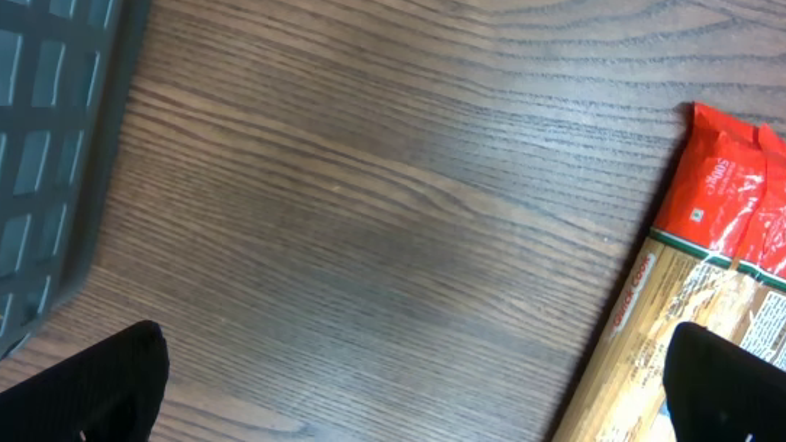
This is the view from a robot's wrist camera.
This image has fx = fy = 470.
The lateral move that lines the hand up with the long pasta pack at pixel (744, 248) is 6 inches to the right.
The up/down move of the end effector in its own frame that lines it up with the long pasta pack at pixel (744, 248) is 2 inches down.
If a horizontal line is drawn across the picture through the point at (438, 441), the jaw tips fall above it.
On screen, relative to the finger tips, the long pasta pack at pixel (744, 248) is higher.
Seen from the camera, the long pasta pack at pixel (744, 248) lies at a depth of 9 inches.
